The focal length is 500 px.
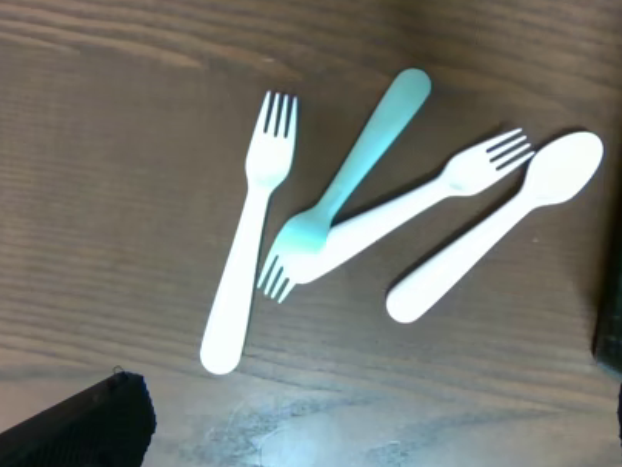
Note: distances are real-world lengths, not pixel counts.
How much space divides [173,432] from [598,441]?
0.24 metres

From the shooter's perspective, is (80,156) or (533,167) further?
(80,156)

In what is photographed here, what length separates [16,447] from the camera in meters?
0.07

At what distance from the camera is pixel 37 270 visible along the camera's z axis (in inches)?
12.05

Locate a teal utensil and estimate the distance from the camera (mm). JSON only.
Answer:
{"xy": [362, 154], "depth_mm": 295}

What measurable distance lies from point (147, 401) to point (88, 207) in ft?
0.75

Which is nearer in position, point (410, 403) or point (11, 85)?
point (410, 403)

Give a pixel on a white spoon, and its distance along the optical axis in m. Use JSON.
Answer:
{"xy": [501, 231], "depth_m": 0.284}

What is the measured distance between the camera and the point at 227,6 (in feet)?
1.02

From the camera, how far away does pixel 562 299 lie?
28.2 centimetres

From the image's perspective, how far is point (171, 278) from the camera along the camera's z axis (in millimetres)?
300

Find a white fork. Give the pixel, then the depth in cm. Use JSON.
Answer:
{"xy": [248, 239], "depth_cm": 29.7}

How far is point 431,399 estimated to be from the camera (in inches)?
11.15

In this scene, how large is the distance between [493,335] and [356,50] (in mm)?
190

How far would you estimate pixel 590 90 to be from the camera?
290mm

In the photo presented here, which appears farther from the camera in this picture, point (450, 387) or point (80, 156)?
point (80, 156)

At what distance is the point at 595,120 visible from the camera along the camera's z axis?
0.946ft

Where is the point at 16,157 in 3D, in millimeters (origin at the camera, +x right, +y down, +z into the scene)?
(-169, -44, 313)

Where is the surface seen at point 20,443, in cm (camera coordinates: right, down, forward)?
(-3.8, 2.8, 7.1)
